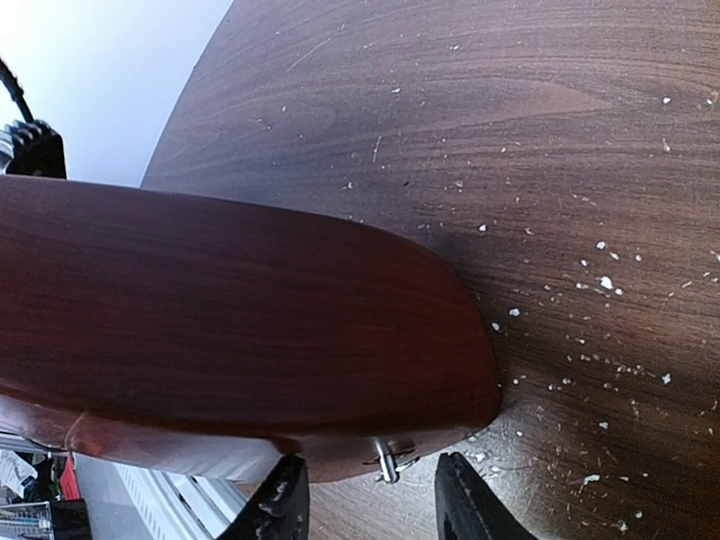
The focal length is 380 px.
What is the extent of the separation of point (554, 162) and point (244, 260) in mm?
137

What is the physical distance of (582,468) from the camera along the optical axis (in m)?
0.114

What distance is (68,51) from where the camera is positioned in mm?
425

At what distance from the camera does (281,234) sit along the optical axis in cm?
10.9

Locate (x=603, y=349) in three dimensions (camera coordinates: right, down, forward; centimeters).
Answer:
(9.0, 3.1, 12.3)

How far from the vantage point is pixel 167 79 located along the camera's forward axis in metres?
0.551

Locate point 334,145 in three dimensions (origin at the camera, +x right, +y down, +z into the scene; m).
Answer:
(-0.020, -0.082, 0.249)

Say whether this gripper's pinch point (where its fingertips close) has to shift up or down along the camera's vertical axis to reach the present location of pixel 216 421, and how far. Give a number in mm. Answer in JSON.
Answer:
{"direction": "up", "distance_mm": 21}

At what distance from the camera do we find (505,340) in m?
0.149

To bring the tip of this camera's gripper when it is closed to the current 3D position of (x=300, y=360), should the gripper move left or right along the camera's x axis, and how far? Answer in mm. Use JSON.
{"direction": "left", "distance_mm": 17}

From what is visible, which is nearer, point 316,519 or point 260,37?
point 316,519

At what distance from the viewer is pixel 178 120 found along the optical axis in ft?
1.658

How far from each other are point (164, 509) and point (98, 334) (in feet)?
1.035

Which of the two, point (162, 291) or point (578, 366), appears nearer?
point (162, 291)

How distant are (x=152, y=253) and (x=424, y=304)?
0.283 feet

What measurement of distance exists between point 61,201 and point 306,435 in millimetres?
86

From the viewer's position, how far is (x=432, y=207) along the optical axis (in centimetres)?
18.8

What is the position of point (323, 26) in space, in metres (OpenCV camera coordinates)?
(-0.040, -0.230, 0.314)

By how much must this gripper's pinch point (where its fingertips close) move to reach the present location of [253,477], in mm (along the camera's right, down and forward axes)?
(-42, 22, 29)

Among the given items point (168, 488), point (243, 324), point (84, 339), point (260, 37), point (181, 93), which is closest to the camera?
point (84, 339)

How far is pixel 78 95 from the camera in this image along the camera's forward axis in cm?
46.0

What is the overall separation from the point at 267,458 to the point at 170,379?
0.041 metres

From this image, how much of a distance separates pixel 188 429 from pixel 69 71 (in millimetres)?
677

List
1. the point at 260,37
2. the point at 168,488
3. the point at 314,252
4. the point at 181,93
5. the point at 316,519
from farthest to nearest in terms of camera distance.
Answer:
the point at 181,93, the point at 260,37, the point at 168,488, the point at 316,519, the point at 314,252

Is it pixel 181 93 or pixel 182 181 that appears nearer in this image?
pixel 182 181

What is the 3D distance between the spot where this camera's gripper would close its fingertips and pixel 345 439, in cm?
1.2

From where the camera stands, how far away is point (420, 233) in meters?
0.188
